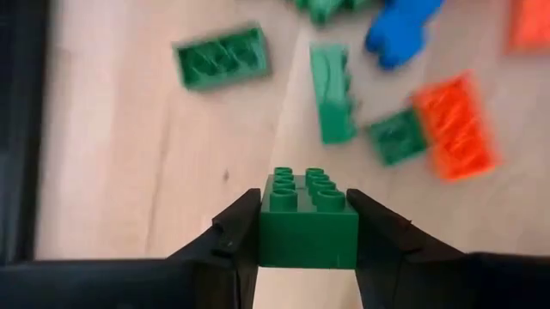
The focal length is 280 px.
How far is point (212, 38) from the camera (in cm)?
19.4
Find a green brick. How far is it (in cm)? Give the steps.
Location: (224, 59)
Endpoints: (179, 70), (265, 48)
Span in pixels = √((265 - 179)² + (70 - 48)²) = 89 px
Actual span ≈ 6.4 cm
Depth = focal length × actual span / span in pixels = 280 × 6.4 / 89 = 20.1 cm
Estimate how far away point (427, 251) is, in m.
0.061
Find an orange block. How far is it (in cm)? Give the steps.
Location: (445, 102)
Endpoints: (439, 84), (470, 175)
Span in pixels = √((470 - 439)² + (175 - 84)²) = 96 px
Actual span ≈ 6.2 cm
Depth = focal length × actual span / span in pixels = 280 × 6.2 / 96 = 18.1 cm
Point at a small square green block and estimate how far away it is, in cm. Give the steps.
Location: (398, 140)
Endpoints: (375, 148), (420, 128)
Span in pixels = √((420 - 375)² + (148 - 128)²) = 49 px
Actual span ≈ 3.1 cm
Depth = focal length × actual span / span in pixels = 280 × 3.1 / 49 = 17.7 cm
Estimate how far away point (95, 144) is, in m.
0.244
